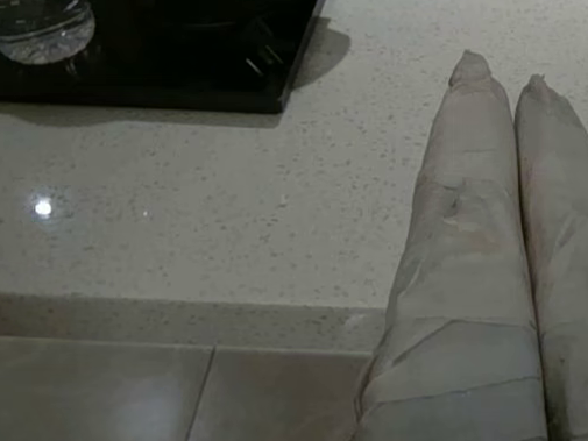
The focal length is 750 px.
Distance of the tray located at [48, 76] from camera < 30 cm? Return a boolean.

false

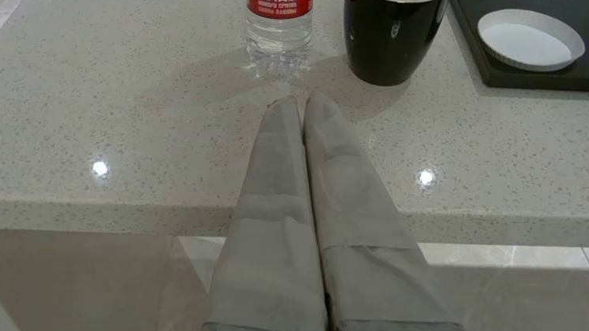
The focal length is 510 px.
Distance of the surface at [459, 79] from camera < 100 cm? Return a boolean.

true

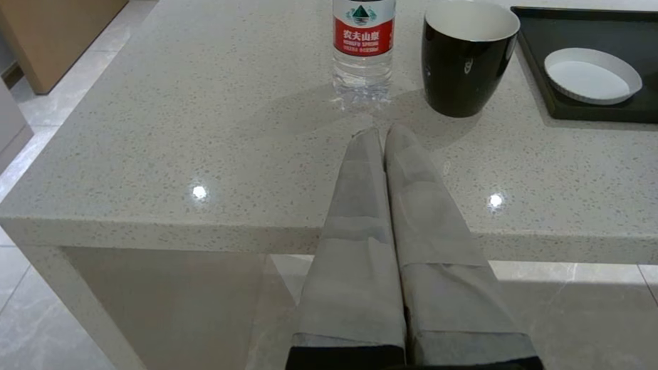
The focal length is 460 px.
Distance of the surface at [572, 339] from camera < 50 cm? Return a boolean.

false

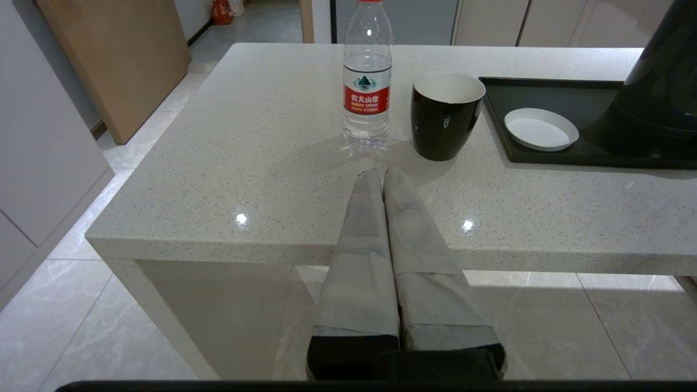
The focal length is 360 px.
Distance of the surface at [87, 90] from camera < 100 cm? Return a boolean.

false

